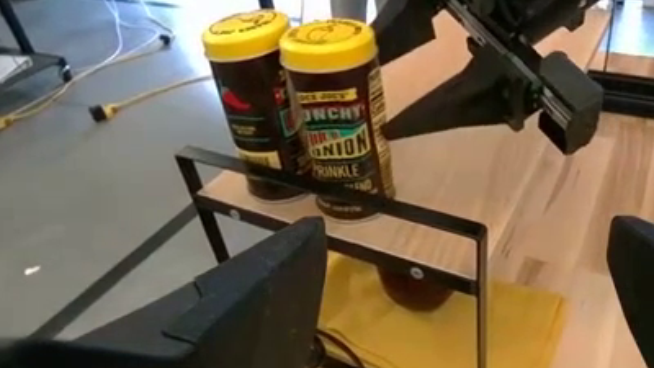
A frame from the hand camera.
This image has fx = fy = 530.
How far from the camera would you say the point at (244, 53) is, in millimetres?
283 mm.
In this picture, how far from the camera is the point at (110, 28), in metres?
3.512 m.
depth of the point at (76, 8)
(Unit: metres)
3.963 m.
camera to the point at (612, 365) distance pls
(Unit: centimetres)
36.4 cm.
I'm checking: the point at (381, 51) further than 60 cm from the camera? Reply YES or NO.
NO.
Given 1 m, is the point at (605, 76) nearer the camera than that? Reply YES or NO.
YES.
